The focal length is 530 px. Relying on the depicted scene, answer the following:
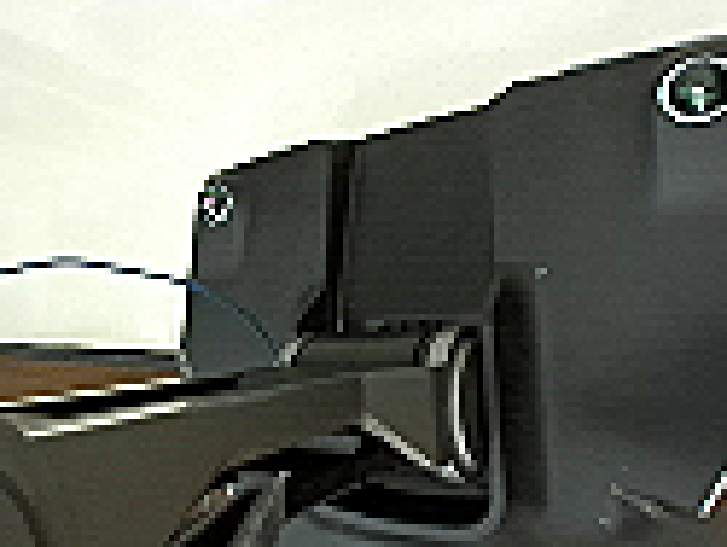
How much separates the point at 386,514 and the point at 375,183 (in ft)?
1.173

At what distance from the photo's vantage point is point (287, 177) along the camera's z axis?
64.4cm

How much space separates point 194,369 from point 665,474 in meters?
0.523

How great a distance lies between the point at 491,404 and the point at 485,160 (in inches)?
10.14

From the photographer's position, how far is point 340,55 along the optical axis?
3.128ft

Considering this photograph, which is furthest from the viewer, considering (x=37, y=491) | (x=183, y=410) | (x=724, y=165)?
(x=724, y=165)

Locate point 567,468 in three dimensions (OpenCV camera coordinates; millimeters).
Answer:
(159, 152, 404)

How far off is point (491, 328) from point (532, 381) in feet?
0.193

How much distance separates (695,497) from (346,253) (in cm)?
39.5

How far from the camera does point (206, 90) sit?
3.718 feet

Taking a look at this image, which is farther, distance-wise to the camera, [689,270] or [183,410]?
[689,270]

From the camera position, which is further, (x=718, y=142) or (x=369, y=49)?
(x=369, y=49)

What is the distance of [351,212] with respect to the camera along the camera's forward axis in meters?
0.619

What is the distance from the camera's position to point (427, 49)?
861 millimetres

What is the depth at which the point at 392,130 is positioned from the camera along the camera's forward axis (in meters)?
0.629

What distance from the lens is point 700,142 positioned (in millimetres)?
405

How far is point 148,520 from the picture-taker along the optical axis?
197 mm

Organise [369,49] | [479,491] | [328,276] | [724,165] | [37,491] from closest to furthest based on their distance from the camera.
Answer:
1. [37,491]
2. [724,165]
3. [479,491]
4. [328,276]
5. [369,49]

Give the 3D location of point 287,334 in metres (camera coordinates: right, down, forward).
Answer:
(-0.084, 0.069, 0.590)

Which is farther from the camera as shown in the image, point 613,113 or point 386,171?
point 386,171

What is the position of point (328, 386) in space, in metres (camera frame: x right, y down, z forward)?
(-0.020, 0.066, 0.303)

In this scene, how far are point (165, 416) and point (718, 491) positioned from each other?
0.367m

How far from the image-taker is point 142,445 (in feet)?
0.626
